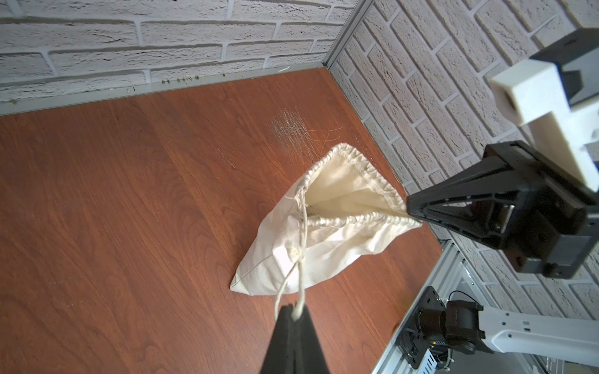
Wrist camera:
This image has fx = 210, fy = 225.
**Question:** between the spot at pixel (231,242) and the spot at pixel (504,274) which is further from camera
**Answer:** Between the spot at pixel (231,242) and the spot at pixel (504,274), the more distant from the lens is the spot at pixel (504,274).

**Question:** Compare the depth of the spot at pixel (469,38) and the spot at pixel (329,24). Which is farther?
**Answer:** Ranking the spot at pixel (469,38) and the spot at pixel (329,24) by depth, the farther comes out as the spot at pixel (329,24).

**Question:** For the log: distance between the spot at pixel (247,35) and the spot at pixel (110,284)? I need it in metres. No need to be exact.
**Answer:** The distance of the spot at pixel (247,35) from the spot at pixel (110,284) is about 0.54 metres.

**Question:** What's the camera's distance to the spot at pixel (110,284)? I need it in metres. No need to be exact.
**Answer:** Seen from the camera, the spot at pixel (110,284) lies at a depth of 0.31 metres.

**Question:** Looking at this photo, what's the depth of the spot at pixel (247,35)? I need it in metres. No need to be exact.
**Answer:** Measured from the camera, the spot at pixel (247,35) is 0.50 metres away.

